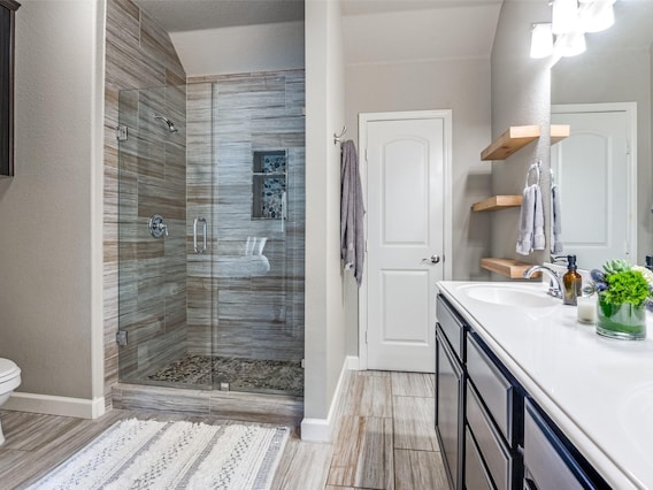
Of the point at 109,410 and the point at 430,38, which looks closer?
the point at 109,410

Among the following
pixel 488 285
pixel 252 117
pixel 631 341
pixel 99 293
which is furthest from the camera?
pixel 252 117

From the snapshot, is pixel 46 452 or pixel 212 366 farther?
pixel 212 366

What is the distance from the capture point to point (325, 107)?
6.10 ft

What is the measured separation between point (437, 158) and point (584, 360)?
234 cm

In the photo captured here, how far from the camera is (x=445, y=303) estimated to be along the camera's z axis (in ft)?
5.05

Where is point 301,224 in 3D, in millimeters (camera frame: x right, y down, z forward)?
(-164, -139, 2310)

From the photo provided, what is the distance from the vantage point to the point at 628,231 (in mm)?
1160

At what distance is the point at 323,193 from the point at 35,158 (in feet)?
6.11

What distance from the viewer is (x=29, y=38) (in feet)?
7.16

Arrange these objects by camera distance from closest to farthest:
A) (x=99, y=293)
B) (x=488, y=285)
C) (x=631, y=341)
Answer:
(x=631, y=341) < (x=488, y=285) < (x=99, y=293)

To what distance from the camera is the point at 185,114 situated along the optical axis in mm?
2726

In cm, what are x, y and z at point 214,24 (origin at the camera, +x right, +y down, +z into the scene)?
(-90, -179, 277)

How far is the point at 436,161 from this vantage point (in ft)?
9.26

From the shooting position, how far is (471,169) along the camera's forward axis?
9.09ft

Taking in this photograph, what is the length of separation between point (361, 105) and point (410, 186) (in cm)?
83

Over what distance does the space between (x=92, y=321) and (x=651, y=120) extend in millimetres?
2852

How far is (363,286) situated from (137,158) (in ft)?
6.56

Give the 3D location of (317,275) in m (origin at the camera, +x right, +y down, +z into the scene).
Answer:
(-0.04, 0.17, 1.89)

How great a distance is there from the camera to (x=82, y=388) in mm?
2135

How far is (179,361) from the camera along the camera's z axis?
2.71 m

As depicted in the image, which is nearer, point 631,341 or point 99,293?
point 631,341

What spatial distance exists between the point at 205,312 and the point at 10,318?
45.7 inches
